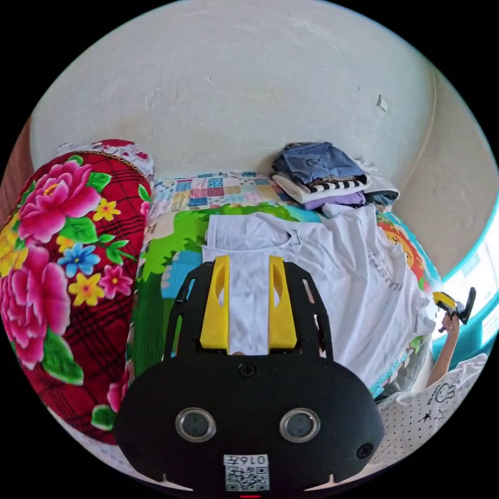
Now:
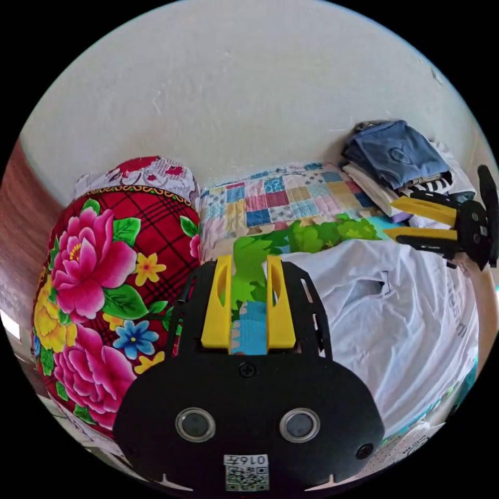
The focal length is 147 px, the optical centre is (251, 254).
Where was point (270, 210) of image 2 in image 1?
[208, 198]
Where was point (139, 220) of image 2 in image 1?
[110, 176]
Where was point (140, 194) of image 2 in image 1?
[115, 161]
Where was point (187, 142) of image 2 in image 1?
[156, 137]
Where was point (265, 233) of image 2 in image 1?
[201, 209]
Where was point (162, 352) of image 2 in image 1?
[99, 273]
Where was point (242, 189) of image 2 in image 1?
[189, 184]
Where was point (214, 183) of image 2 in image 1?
[167, 177]
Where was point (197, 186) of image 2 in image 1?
[154, 174]
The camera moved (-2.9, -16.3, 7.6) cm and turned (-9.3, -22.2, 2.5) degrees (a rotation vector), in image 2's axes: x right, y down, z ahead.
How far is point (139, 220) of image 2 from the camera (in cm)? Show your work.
Same point in image 1: (110, 176)
Lens distortion: too large to triangulate
Estimated depth ≈ 25.3 cm
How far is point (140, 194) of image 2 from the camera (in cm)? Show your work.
Same point in image 1: (115, 161)
Lens distortion: too large to triangulate
Estimated depth ≈ 26.7 cm
